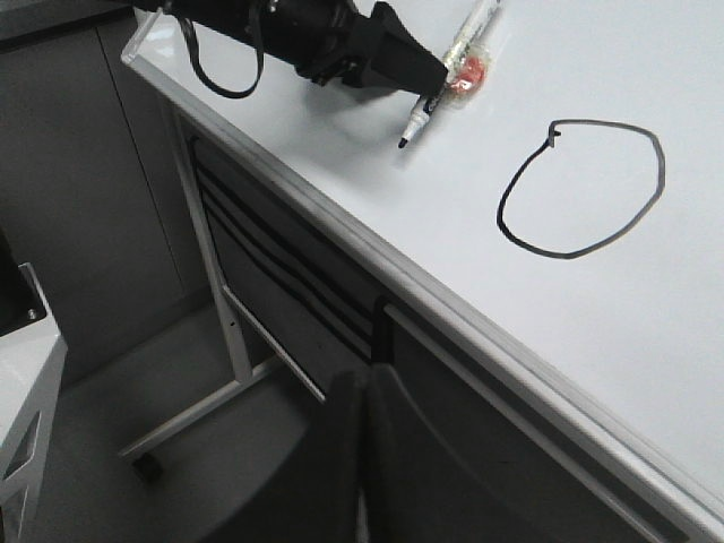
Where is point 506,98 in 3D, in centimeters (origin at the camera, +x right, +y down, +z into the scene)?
(10.1, -11.6, 40.1)

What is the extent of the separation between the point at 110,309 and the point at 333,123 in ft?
3.232

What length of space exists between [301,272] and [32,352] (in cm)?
28.5

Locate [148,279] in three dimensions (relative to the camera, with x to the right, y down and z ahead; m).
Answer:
(-0.496, 0.046, 1.268)

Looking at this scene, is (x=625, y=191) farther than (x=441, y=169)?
No

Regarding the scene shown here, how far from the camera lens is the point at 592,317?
331 mm

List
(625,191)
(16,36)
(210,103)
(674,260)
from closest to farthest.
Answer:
(674,260) → (625,191) → (210,103) → (16,36)

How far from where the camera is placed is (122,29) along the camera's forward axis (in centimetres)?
89.7

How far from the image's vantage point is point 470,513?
6.9cm

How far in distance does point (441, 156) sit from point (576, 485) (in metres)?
0.264

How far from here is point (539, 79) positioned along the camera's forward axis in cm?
39.2

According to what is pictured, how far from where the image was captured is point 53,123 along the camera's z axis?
0.925 metres

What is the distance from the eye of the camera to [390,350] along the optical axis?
580 millimetres

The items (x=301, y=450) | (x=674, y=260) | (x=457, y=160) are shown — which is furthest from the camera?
(x=457, y=160)

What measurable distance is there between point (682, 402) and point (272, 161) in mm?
367

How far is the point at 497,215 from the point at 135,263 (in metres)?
1.026

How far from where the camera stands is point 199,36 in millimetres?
621

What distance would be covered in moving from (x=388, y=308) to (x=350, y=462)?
1.509 ft

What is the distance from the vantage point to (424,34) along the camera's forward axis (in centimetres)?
45.4

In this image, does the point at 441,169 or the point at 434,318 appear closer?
the point at 434,318

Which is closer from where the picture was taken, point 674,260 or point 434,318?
point 674,260

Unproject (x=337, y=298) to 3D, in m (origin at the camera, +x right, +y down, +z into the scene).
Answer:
(-0.032, 0.043, 0.620)

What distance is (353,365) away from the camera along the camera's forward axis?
2.240 ft
